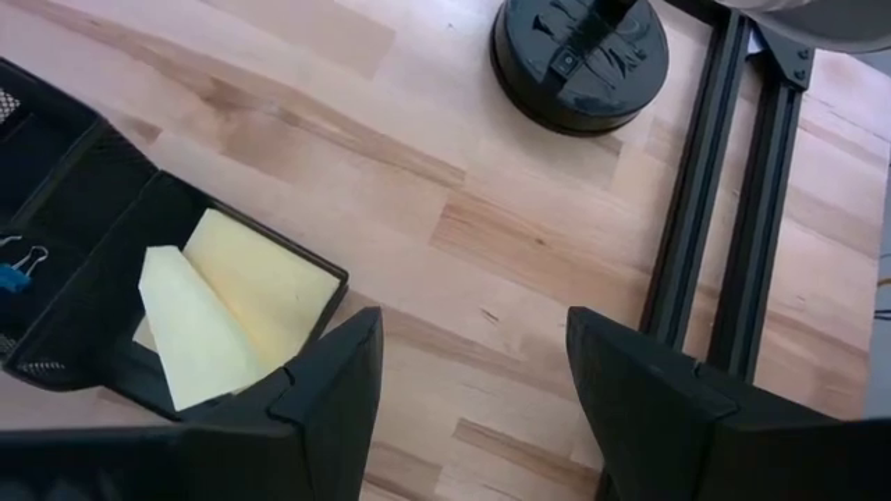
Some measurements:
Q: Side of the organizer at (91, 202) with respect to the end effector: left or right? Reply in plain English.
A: Left for the organizer at (91, 202).
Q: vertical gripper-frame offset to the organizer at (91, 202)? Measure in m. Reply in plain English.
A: A correction of 0.009 m up.
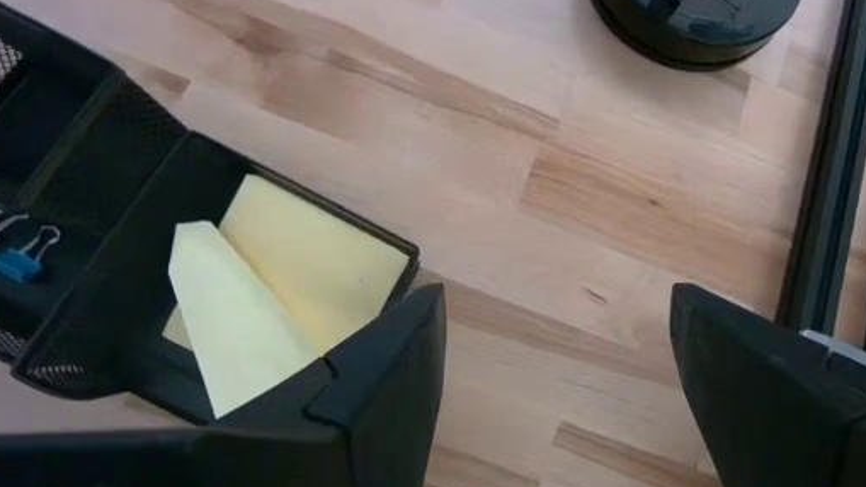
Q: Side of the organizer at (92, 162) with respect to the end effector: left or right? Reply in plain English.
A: Left for the organizer at (92, 162).
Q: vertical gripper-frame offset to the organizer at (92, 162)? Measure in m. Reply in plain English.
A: A correction of 0.009 m up.
